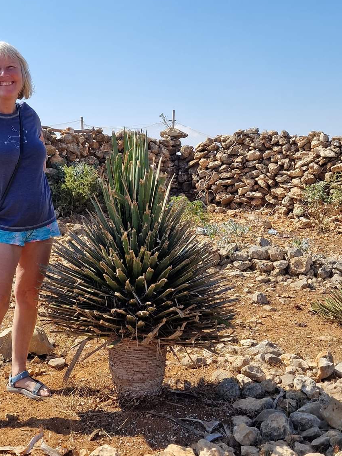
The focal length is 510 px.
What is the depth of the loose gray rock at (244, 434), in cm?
268.4
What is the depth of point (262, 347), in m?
4.039
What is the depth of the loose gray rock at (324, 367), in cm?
360.2
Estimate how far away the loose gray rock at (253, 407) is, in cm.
306.4
